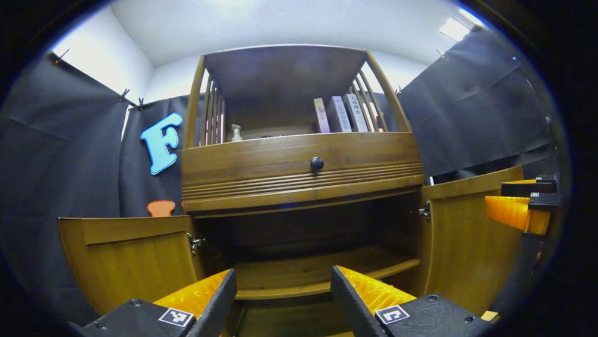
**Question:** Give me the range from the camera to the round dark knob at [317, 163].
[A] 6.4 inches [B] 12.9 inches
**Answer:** [B]

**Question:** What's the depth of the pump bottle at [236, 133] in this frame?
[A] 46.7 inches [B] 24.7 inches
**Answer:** [B]

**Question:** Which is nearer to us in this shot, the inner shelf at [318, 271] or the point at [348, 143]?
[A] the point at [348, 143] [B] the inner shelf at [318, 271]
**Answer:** [A]

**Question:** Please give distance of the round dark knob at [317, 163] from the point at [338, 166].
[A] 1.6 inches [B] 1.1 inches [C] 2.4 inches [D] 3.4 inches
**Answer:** [A]

